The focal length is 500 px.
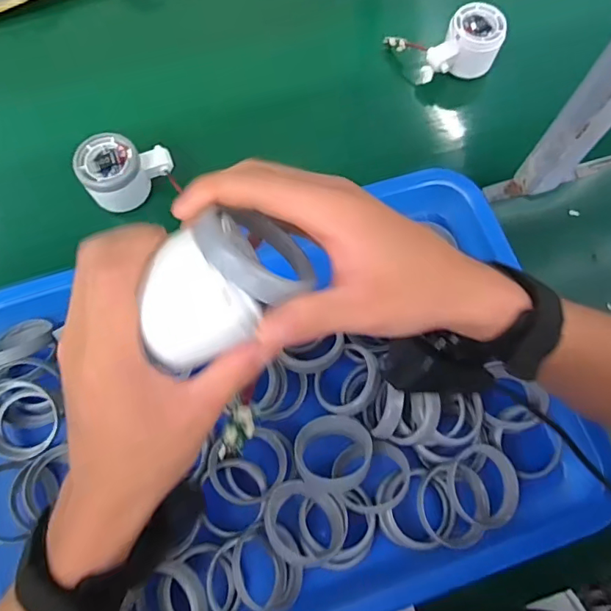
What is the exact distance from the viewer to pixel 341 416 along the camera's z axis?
402 millimetres

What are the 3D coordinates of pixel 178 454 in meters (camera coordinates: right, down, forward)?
(-0.057, 0.067, 0.223)

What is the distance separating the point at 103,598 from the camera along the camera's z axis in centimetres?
22.2

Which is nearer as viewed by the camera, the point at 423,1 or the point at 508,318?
the point at 508,318

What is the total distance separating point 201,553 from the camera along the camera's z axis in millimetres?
371

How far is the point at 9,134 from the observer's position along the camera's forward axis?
73.6cm

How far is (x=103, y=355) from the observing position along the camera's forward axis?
196 millimetres

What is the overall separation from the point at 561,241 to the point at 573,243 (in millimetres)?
11

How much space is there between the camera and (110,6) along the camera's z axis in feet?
2.074

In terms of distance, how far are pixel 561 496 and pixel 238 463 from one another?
26.3 cm

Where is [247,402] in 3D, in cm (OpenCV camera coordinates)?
(-3.0, 5.1, 26.3)

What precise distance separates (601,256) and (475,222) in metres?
0.137

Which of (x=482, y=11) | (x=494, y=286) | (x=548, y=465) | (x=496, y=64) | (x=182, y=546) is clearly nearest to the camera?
(x=494, y=286)

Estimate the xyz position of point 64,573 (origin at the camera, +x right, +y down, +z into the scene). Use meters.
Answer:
(-0.110, 0.122, 0.227)

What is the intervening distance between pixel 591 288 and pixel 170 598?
44.9 cm

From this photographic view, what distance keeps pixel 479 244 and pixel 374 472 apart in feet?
0.733

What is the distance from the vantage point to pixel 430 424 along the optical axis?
1.226 ft

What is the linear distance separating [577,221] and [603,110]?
0.465ft

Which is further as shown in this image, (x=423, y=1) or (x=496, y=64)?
(x=496, y=64)

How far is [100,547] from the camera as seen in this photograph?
22.2 centimetres

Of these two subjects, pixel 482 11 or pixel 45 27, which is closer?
pixel 482 11

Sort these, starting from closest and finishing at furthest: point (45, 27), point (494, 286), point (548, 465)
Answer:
point (494, 286)
point (548, 465)
point (45, 27)

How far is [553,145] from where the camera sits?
43.9cm
